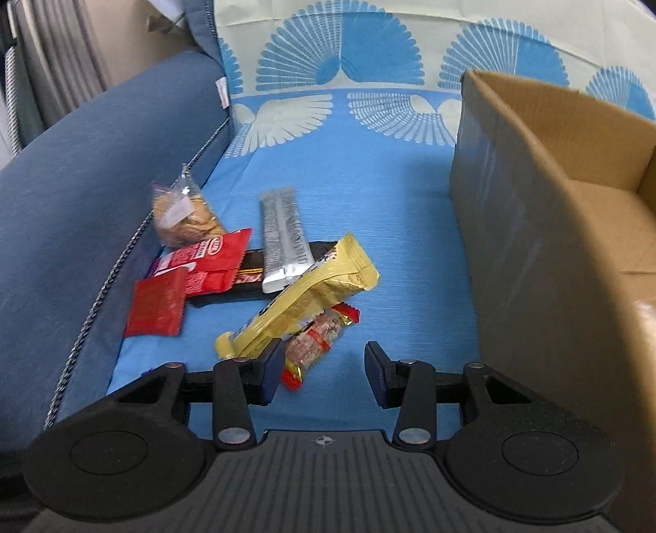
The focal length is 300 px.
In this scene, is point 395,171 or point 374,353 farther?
point 395,171

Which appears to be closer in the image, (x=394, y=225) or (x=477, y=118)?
(x=477, y=118)

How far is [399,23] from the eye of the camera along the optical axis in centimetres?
35.3

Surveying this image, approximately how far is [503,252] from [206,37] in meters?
0.534

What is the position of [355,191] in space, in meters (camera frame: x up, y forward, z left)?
(0.085, 0.307, -0.032)

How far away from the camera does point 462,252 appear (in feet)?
0.780

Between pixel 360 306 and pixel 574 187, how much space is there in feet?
0.527

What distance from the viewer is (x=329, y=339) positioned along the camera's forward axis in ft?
0.621

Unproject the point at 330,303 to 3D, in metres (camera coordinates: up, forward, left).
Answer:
(-0.017, 0.175, -0.003)

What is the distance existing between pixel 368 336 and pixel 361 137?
0.292 metres

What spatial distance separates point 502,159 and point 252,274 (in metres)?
0.188

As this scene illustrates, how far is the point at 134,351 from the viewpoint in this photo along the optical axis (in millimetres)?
211

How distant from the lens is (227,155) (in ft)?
1.364

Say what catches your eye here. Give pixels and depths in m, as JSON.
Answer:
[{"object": "yellow bar", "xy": [304, 299], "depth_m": 0.171}, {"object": "red candy", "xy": [316, 345], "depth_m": 0.184}]

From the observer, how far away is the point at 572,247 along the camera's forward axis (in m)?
0.082

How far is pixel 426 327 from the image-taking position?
0.199 meters

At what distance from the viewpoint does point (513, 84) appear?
0.192 meters
